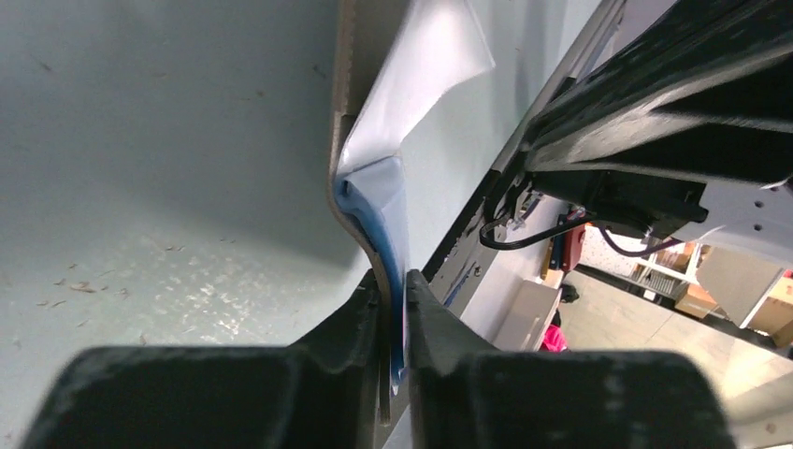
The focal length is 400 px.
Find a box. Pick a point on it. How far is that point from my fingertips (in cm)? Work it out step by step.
Where the fingertips would meet: at (395, 276), depth ≈ 14.9 cm
Box: at (695, 303), depth ≈ 377.7 cm
Forward = object depth − fingertip depth = 377.7 − 14.9 = 362.8 cm
Right of the fingertips ≈ 280.6 cm
Down from the fingertips ≈ 72.4 cm
Distance = √(forward² + right² + down²) = √(362.8² + 280.6² + 72.4²) = 464.3 cm
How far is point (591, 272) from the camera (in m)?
4.156
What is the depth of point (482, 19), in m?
0.233
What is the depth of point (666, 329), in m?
4.004
